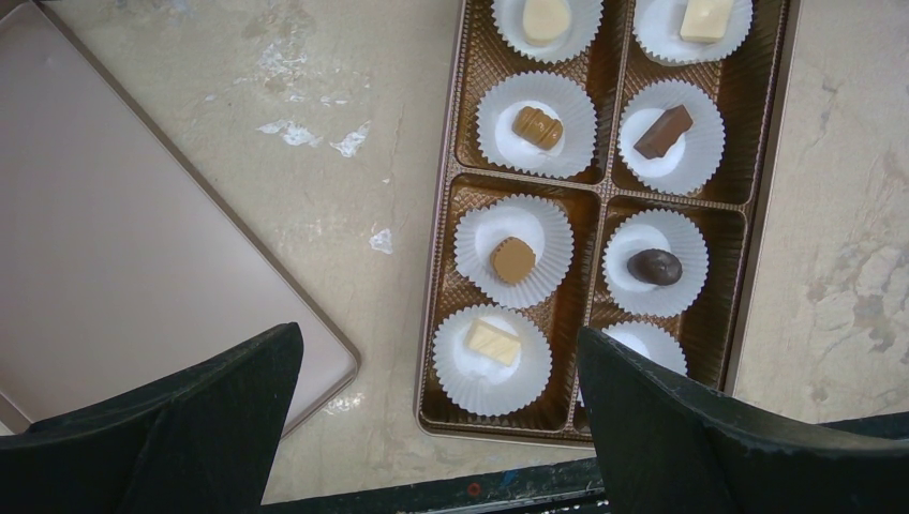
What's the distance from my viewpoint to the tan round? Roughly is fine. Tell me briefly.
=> Somewhere near 12 inches.
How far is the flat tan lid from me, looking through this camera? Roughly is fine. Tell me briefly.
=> 12 inches from the camera.
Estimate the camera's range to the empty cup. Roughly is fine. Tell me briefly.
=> About 12 inches.
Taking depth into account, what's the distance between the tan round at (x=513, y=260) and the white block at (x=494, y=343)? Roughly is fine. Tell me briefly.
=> Just about 2 inches.
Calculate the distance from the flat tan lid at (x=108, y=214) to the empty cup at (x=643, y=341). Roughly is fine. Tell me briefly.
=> 15 inches or so.
